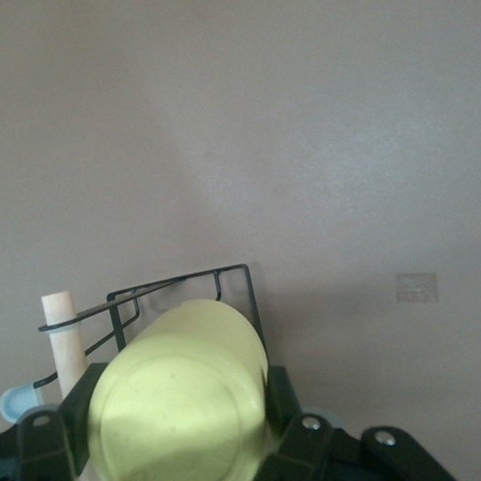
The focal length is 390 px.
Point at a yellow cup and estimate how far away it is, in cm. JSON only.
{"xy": [176, 410], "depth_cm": 12.0}
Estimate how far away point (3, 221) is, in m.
0.392
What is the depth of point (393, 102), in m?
0.303
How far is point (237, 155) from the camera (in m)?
0.334
